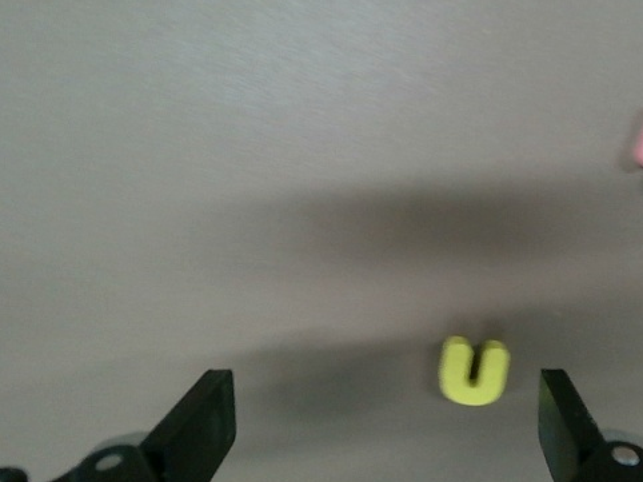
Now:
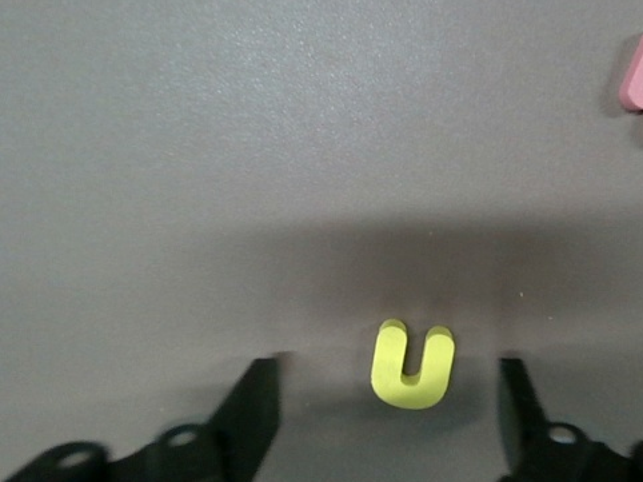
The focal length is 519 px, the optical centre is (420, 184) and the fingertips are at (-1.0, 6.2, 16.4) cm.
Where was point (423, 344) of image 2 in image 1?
[481, 353]
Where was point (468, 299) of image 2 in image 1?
[516, 320]
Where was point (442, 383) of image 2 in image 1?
[498, 387]
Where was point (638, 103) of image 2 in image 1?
out of view
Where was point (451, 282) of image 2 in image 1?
[502, 306]
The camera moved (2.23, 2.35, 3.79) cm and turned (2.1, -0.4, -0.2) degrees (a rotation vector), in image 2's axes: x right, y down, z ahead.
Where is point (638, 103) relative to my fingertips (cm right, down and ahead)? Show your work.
In image 1: out of view, so can't triangulate
Estimated depth ~ 15.0 cm
Right of the camera = (x - centre x) * depth / focal length = (638 - 420) * 15.0 / 519 = 6.3 cm
Down from the camera = (y - centre y) * depth / focal length = (103 - 184) * 15.0 / 519 = -2.3 cm
From the fingertips = (right, down, depth) - fingertips = (6.3, -2.3, 15.0) - (-1.0, 6.2, 16.4) = (7.3, -8.5, -1.4) cm
Would closing now pinch that exact spot? no
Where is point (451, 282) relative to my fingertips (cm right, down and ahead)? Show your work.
In image 1: (502, 306)
Lens distortion: small
Corrected for the turn = (502, 306) rotated by (-2.1, 0.4, 0.2) degrees = (506, 327)
Shift in x = 506 - 451 = 55 px
Pixels from centre = 506 - 420 = 86 px
Depth = (focal length * move right - pixels from centre * move ahead) / shift = (519 * 2.23 - 86 * 3.79) / 55 = (1157.37 - 325.94) / 55 = 831.43 / 55 = 15.1 cm
Right of the camera = (x - centre x) * depth / focal length = (451 - 420) * 15.1 / 519 = 0.9 cm
Down from the camera = (y - centre y) * depth / focal length = (282 - 184) * 15.1 / 519 = 2.9 cm
From the fingertips = (right, down, depth) - fingertips = (0.9, 2.9, 15.1) - (-1.0, 6.2, 16.4) = (1.9, -3.3, -1.3) cm
Would closing now pinch that exact spot? no
